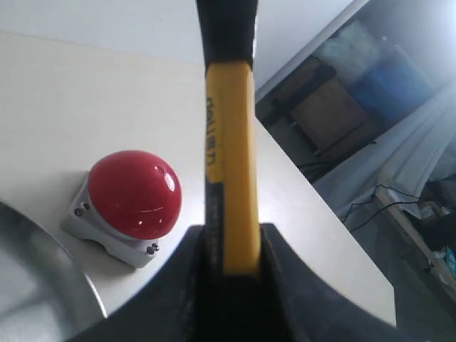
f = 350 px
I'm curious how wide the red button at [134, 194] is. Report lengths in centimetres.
8.5
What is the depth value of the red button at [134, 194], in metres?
0.285
